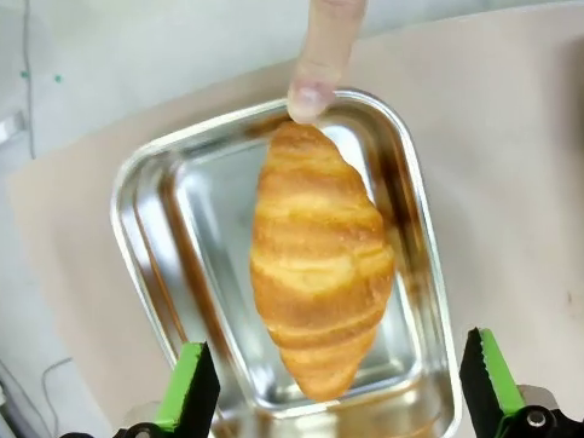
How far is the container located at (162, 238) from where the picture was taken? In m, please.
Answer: The depth is 0.202 metres.
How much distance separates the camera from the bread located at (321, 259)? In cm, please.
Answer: Estimated at 18.5 centimetres.
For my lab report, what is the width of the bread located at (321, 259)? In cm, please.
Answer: I'd say 6.6 centimetres.
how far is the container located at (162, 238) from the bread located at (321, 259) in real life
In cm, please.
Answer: Best guess: 7.7 centimetres.
